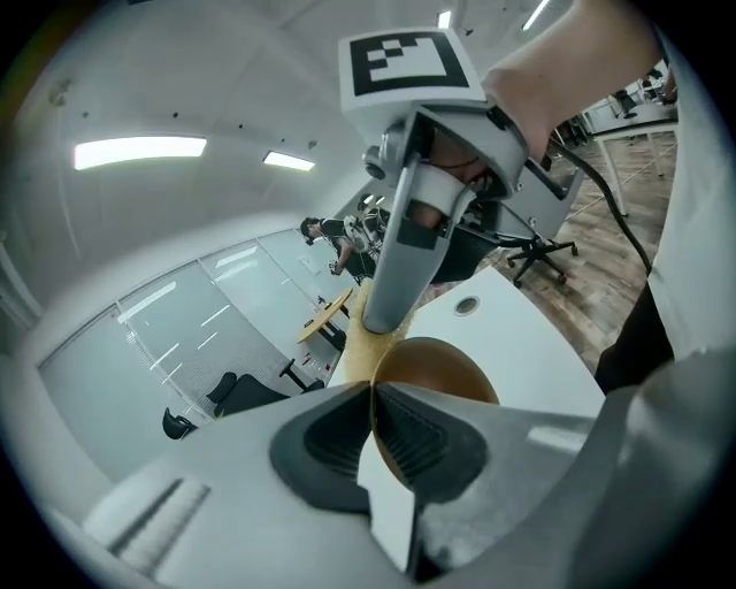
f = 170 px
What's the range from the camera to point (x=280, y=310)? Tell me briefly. I'd estimate 217 cm.
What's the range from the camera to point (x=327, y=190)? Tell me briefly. I'd estimate 368 cm.
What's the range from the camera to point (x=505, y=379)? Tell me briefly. I'd estimate 19 cm.
